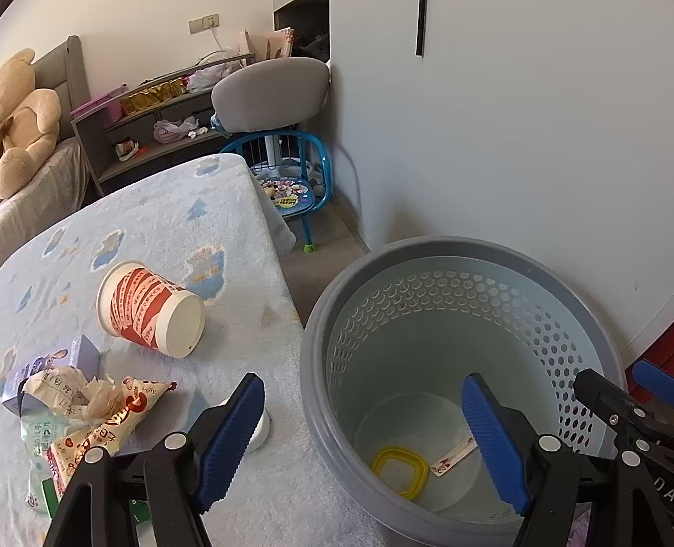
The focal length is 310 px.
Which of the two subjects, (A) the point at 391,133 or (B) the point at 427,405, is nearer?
(B) the point at 427,405

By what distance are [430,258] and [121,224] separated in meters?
0.452

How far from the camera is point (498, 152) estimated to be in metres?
0.364

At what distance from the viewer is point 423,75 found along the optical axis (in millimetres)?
453

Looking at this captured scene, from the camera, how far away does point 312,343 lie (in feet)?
0.639

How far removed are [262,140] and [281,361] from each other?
3.533 feet

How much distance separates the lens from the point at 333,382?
226 mm

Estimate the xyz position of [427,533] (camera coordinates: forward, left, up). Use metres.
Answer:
(0.108, -0.042, -0.127)

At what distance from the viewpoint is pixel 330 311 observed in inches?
8.40

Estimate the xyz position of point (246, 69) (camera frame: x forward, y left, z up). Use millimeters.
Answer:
(688, 256, 562)

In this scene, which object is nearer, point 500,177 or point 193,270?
point 193,270

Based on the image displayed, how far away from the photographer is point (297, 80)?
0.781 metres

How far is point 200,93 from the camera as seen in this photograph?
1.236 meters

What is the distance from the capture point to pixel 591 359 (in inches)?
7.89

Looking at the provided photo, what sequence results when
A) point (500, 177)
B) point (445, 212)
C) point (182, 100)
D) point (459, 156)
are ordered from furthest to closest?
point (182, 100), point (445, 212), point (459, 156), point (500, 177)

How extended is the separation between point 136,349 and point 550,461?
0.303m

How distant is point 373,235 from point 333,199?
0.336m

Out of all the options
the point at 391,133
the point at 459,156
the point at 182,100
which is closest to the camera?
the point at 459,156

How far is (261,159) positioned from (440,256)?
1.056m

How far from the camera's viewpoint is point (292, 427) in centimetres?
18.6

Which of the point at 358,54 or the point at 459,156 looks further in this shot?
the point at 358,54

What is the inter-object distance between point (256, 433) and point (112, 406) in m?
0.109

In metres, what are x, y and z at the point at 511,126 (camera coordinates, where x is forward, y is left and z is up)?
(0.324, -0.219, 0.199)
